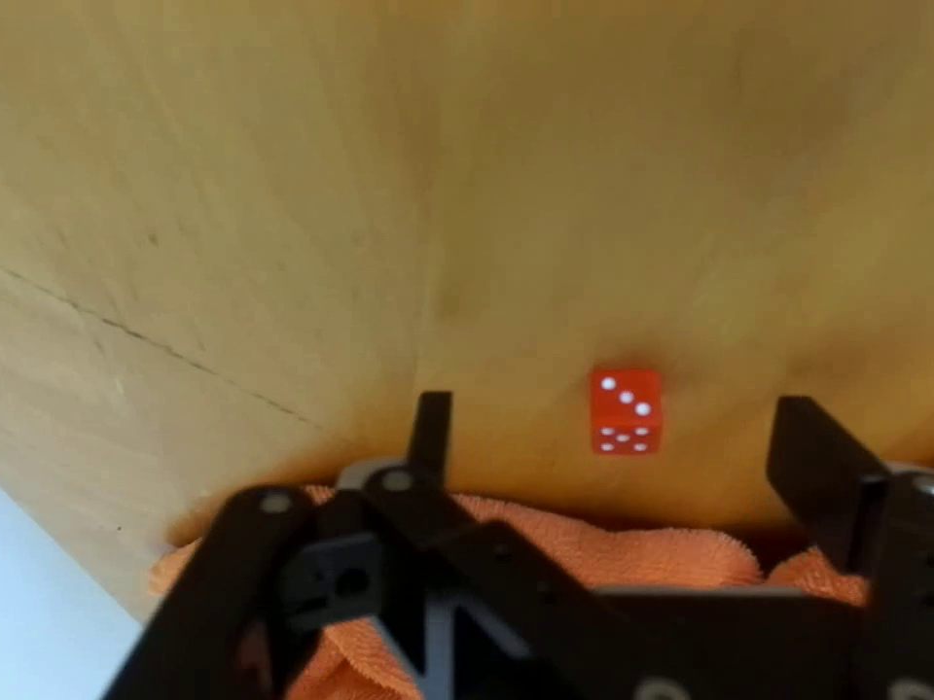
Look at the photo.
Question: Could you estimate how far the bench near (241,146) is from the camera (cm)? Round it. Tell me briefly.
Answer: It's 12 cm away.

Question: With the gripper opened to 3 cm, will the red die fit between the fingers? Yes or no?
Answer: yes

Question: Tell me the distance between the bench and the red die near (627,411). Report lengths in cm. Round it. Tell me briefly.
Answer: Somewhere around 10 cm.

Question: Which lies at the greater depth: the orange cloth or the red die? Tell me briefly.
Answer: It would be the orange cloth.

